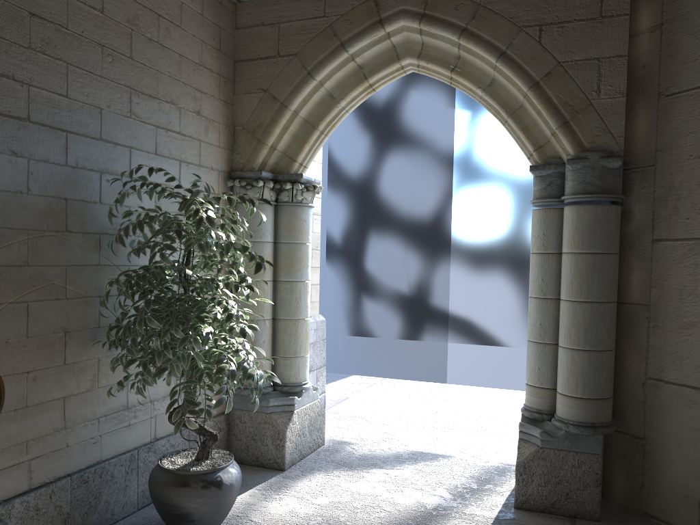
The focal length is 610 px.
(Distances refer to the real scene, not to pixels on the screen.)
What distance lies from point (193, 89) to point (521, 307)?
9.77 feet

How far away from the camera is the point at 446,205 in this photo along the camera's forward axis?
5.02 meters

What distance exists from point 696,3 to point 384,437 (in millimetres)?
3069

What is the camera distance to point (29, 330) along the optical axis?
2.32 metres

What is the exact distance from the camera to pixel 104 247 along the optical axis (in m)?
2.66

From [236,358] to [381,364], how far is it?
740cm

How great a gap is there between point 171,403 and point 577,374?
1.87m

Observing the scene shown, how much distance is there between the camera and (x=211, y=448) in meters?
2.71

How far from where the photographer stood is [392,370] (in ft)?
31.8

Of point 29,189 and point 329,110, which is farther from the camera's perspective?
point 329,110

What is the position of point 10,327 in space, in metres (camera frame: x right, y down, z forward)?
(-1.26, 0.14, 2.24)

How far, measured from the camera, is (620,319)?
10.2 ft

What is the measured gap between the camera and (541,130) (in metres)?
3.10

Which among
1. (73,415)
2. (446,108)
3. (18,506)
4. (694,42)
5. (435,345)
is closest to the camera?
(18,506)

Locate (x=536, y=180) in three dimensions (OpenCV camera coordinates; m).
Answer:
(0.97, -0.57, 3.15)

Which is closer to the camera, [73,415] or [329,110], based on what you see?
[73,415]

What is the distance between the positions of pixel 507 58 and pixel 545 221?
2.74ft

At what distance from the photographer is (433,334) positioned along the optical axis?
16.7 feet

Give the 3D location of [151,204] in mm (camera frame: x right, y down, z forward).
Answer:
(-964, -418, 2941)

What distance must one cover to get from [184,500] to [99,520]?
47cm

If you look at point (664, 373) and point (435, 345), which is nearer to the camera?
point (664, 373)

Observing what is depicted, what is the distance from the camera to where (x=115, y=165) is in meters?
2.70

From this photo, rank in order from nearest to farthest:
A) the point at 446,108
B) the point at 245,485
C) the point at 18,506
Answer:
the point at 18,506
the point at 245,485
the point at 446,108
